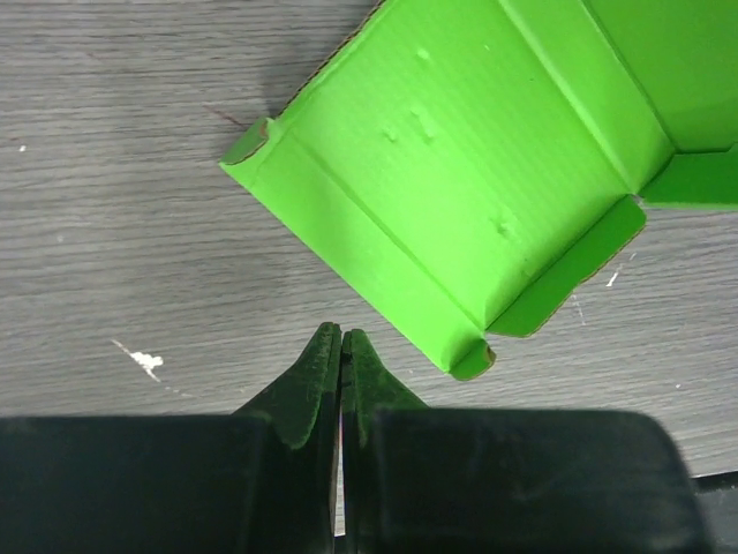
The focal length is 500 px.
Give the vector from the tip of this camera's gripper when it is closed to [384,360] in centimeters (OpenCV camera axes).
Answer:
(1.5, 1.5, 5.5)

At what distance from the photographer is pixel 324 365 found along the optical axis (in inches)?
4.23

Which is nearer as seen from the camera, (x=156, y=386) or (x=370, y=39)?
(x=370, y=39)

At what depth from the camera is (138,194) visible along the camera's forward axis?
6.45 inches

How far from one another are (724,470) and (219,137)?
0.30 metres

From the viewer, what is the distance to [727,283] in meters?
0.23

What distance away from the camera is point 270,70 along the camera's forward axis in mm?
161

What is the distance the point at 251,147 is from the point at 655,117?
0.490 feet

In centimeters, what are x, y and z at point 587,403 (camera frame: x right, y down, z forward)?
(10.0, 5.8, 23.3)

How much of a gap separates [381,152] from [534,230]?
69mm

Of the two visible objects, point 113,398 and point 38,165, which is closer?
point 38,165

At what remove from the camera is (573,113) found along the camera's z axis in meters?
0.19

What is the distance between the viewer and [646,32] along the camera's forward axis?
165 mm

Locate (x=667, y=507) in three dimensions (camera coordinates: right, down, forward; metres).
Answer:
(0.018, 0.014, 0.031)

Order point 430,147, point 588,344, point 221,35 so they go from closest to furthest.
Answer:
point 221,35
point 430,147
point 588,344

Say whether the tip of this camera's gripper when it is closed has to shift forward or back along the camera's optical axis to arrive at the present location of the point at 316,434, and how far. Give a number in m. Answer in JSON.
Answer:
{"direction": "back", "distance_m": 0.080}

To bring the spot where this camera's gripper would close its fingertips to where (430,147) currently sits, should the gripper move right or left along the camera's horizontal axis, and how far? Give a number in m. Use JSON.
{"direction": "right", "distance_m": 0.031}

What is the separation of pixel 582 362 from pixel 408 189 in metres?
0.12

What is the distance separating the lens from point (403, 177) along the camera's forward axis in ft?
0.59

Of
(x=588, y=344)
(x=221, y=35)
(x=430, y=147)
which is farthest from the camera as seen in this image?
(x=588, y=344)

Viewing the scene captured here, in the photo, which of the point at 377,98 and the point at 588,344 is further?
the point at 588,344

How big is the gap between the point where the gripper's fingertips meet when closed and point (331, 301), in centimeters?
4.3

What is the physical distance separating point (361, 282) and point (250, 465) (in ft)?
0.51

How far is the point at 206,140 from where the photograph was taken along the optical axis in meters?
0.16

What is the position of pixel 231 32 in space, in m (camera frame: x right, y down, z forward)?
(-0.044, -0.077, 0.155)

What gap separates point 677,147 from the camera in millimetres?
195
